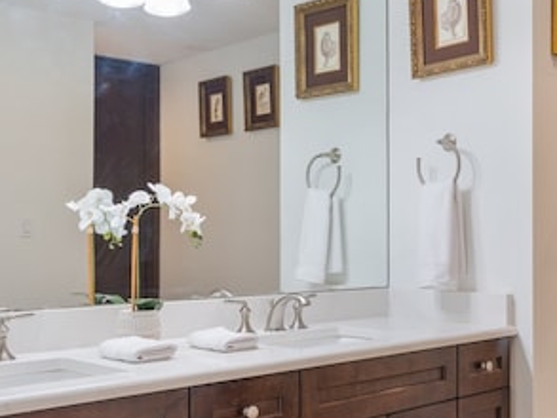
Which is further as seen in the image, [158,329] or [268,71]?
[268,71]

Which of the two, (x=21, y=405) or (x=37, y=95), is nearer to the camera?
(x=21, y=405)

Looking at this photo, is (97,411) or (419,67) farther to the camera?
(419,67)

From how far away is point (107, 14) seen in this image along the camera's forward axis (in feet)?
7.36

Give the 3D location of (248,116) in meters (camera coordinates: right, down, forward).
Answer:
(-0.09, -0.29, 2.54)

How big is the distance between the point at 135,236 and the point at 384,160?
0.96 metres

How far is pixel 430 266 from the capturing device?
2423 millimetres

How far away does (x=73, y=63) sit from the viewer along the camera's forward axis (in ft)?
7.16

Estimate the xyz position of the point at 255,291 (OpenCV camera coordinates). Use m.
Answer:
(-0.07, 0.26, 2.47)

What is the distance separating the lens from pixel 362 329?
246cm

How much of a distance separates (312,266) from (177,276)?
1.72 feet

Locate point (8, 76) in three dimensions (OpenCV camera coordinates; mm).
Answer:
(-652, -319, 2064)

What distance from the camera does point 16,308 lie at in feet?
6.56

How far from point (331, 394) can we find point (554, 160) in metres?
1.07

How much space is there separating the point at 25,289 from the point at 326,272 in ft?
3.28

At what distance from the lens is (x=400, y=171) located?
272cm

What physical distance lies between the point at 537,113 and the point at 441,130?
349 millimetres

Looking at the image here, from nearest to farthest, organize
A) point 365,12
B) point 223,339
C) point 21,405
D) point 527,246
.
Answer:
1. point 21,405
2. point 223,339
3. point 527,246
4. point 365,12

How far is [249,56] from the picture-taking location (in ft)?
8.40

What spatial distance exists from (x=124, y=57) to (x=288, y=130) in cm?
60

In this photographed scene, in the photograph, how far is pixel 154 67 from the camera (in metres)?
2.33

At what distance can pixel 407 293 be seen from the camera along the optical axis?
106 inches

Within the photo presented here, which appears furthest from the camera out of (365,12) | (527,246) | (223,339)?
(365,12)
